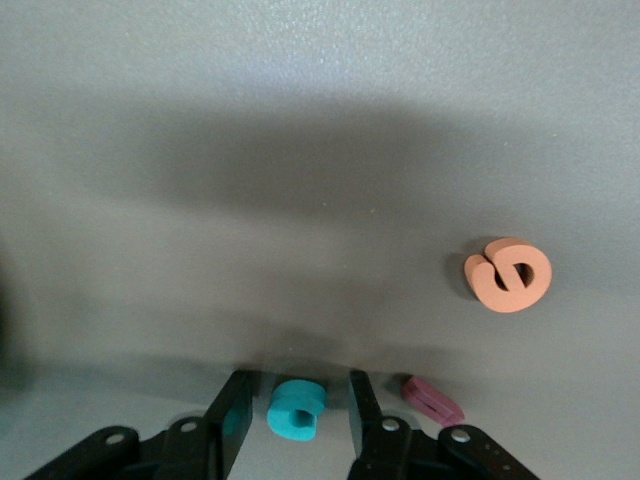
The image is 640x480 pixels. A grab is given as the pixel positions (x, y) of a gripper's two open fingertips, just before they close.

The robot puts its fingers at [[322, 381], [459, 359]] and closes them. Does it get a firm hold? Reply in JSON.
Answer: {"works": false, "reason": "misses"}

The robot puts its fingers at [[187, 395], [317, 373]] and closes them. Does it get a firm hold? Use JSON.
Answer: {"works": false, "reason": "slips"}

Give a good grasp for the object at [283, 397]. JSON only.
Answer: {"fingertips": [[244, 385], [337, 422]]}

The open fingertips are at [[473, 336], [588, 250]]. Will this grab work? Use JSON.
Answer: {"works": false, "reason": "slips"}

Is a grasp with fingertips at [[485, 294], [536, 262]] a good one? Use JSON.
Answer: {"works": false, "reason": "too_narrow"}

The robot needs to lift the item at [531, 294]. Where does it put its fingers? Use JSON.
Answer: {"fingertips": [[453, 317], [566, 225]]}

